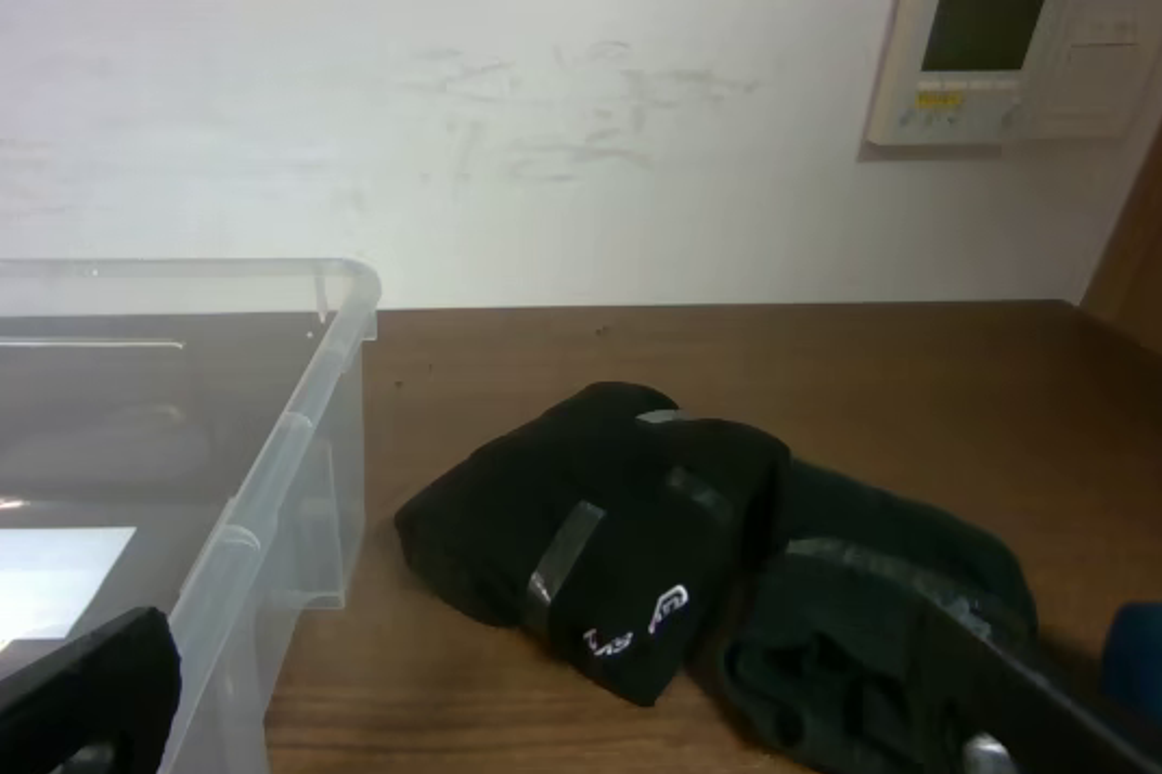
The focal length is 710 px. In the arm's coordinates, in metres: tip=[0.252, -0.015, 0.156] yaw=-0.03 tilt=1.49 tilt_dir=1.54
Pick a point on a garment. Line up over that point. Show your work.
Garment: pixel (870, 549)
Where the gripper would land: below the image
Offset right in the image ≈ 0.159 m
Offset up in the image ≈ 0.168 m
Image right, in the arm's axes = (cos(yaw), sin(yaw)) = (cos(-0.03), sin(-0.03)) = (1.000, -0.030)
Image up, in the arm's axes = (-sin(yaw), cos(yaw)) = (0.030, 1.000)
Move = offset right · image right + offset up · image up = 0.159 · (1.000, -0.030) + 0.168 · (0.030, 1.000) = (0.164, 0.163) m
New position = tip + move = (0.252, -0.015) + (0.164, 0.163) = (0.416, 0.148) m
Length of the move = √(0.164² + 0.163²) = 0.231 m
Lined up before moving (within 0.02 m)? 0.231 ≥ 0.02, so no
